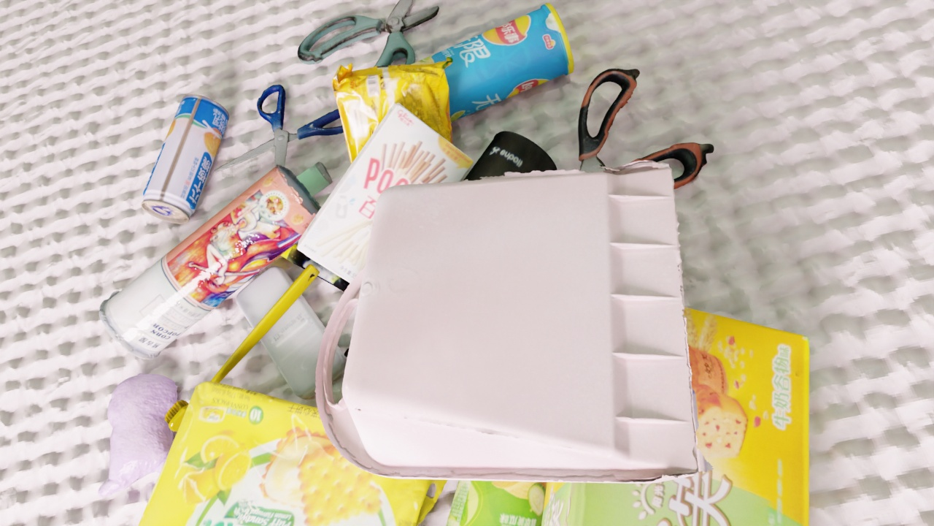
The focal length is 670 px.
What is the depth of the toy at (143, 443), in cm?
61.0
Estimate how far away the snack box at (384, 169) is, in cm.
60.2
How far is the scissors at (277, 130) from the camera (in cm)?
71.5
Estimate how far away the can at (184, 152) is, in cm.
72.4
